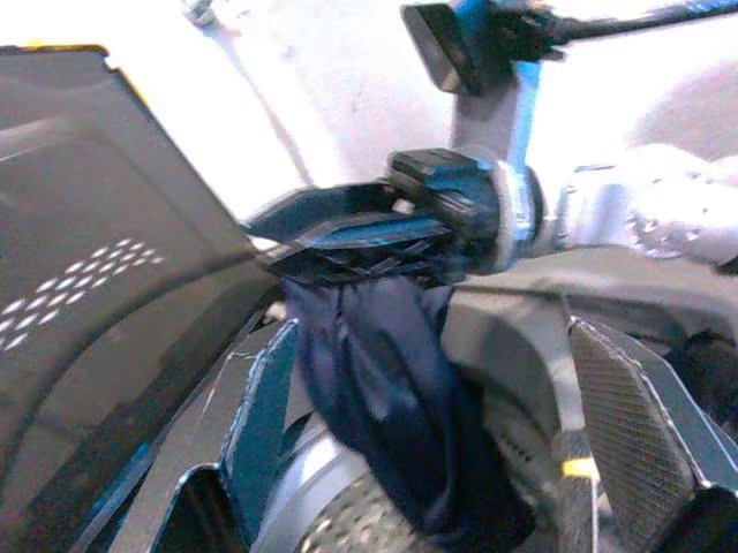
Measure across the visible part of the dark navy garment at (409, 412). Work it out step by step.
Physical span ~ 13.6 cm
Endpoints: (337, 439), (473, 390)
Span in the image = sqrt((473 - 337)**2 + (439 - 390)**2) = 145 px
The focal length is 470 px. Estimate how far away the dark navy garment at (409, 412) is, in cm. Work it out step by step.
Depth = focal length * physical span / span in the image = 470 * 13.6 / 145 = 44.1 cm
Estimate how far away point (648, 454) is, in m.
0.074
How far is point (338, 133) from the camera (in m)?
0.745
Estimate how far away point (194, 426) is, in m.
0.072
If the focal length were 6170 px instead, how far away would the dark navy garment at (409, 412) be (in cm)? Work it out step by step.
Depth = focal length * physical span / span in the image = 6170 * 13.6 / 145 = 578.7 cm
